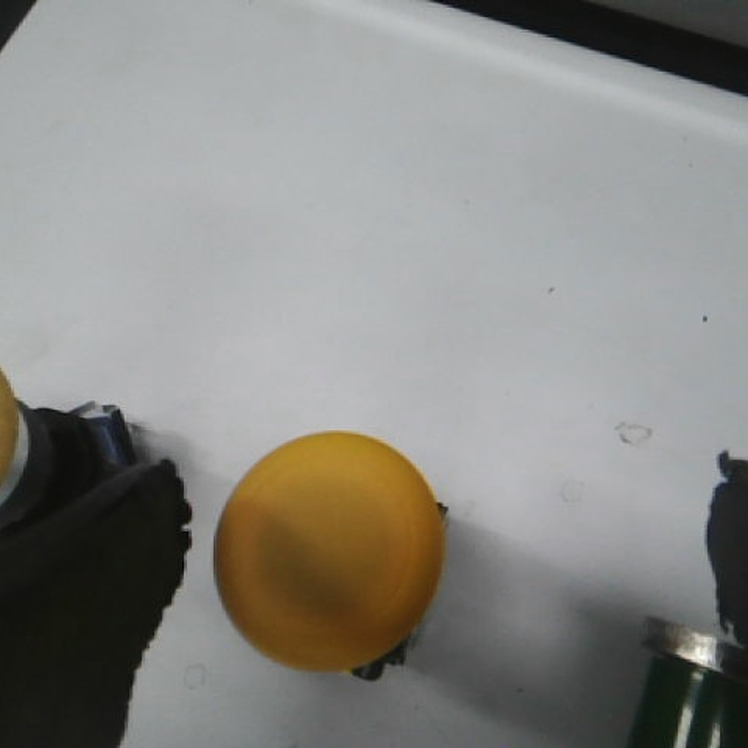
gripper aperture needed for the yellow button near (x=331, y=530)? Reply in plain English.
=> From the image, the width of the yellow button near (x=331, y=530) is estimated at 3.8cm.
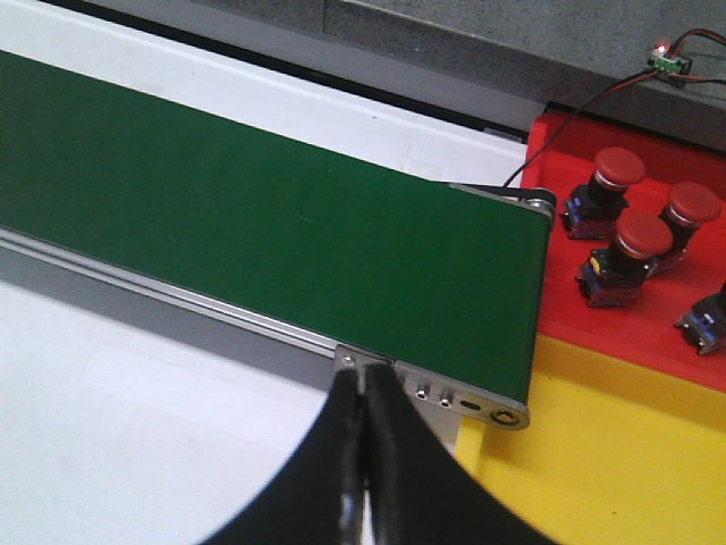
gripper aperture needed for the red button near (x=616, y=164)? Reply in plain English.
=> From the image, the width of the red button near (x=616, y=164) is estimated at 3.6cm.
